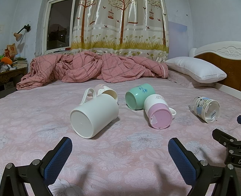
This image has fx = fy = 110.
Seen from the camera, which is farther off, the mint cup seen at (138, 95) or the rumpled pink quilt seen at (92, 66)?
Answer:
The rumpled pink quilt.
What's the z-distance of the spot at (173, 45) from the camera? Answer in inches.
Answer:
51.3 inches.
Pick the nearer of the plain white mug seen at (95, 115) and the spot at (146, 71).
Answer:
The plain white mug seen at (95, 115).
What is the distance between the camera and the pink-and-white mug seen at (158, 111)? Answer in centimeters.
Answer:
27.9 centimeters.
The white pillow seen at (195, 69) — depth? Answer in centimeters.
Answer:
77.0 centimeters.
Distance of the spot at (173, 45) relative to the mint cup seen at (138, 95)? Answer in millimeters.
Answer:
1327 millimeters.
